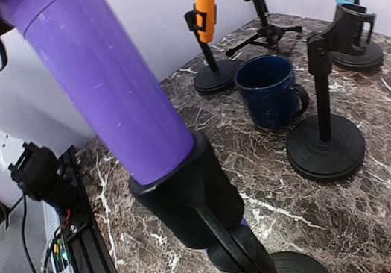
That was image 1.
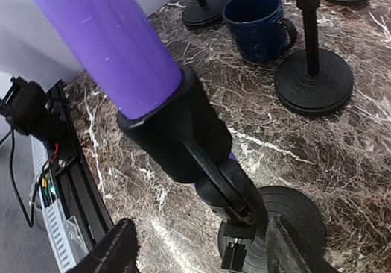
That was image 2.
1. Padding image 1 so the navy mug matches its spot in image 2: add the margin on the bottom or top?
Bottom
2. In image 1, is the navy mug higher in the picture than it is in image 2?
No
